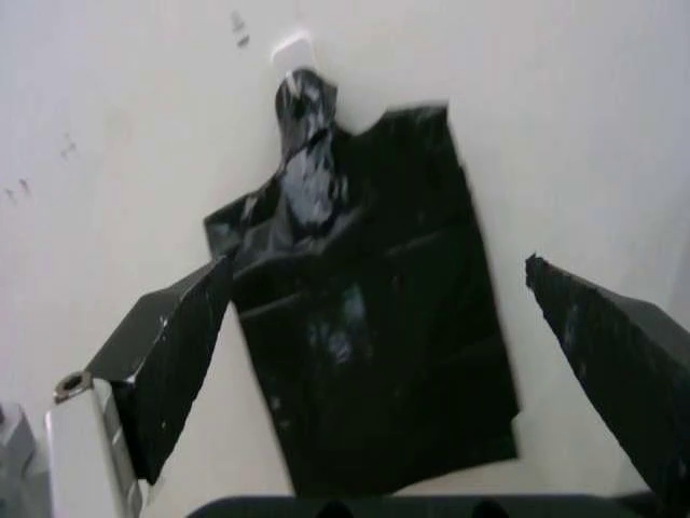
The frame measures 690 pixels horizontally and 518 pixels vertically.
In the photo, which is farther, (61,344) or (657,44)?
(61,344)

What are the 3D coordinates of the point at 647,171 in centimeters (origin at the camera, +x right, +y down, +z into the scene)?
(26.4, -5.9, 30.1)

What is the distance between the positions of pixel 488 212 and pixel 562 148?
0.073 metres

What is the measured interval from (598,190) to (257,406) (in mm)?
412

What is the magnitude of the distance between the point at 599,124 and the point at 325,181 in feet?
0.814

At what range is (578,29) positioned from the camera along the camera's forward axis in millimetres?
292

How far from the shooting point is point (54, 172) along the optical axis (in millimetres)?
440

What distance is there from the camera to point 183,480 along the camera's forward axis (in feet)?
1.636

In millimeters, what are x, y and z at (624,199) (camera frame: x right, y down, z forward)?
(250, -42, 309)

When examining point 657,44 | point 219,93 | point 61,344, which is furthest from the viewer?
point 61,344

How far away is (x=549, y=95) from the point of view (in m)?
0.306

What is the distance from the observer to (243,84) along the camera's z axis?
0.364 m

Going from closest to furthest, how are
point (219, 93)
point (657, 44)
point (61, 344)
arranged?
point (657, 44) → point (219, 93) → point (61, 344)

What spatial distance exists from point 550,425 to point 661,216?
179mm

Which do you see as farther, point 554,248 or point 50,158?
point 50,158

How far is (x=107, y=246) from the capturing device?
1.453 feet

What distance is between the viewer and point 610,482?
35.9 cm

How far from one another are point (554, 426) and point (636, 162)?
20.4 centimetres

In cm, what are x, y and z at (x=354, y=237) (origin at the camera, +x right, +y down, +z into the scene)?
(1.2, -1.8, 35.9)

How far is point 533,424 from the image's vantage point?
36.5 cm

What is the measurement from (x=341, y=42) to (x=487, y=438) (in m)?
0.333

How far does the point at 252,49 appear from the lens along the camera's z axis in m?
0.353

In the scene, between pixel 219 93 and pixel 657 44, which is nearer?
pixel 657 44
